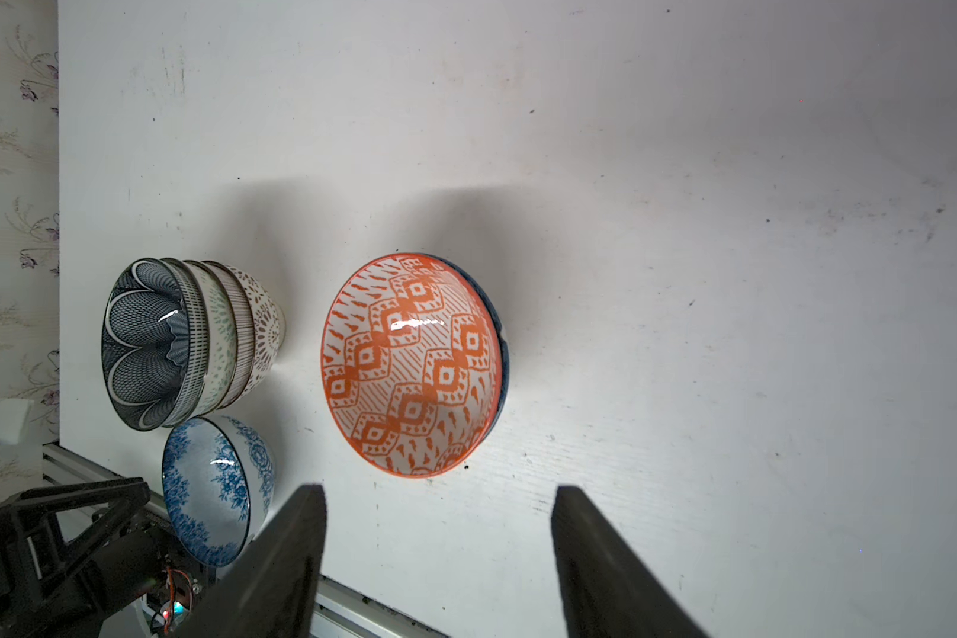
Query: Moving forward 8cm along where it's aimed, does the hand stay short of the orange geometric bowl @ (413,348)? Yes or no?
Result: yes
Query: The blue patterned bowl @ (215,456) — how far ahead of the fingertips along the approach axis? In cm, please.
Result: approximately 20.8cm
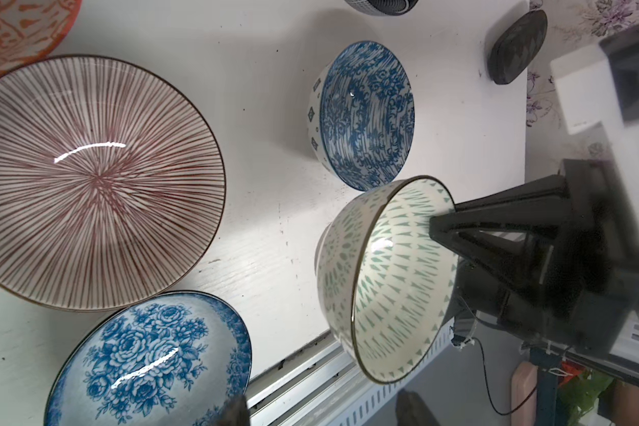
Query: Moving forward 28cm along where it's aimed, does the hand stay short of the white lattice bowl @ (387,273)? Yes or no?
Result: no
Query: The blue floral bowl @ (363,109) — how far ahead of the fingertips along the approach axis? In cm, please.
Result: approximately 29.0cm
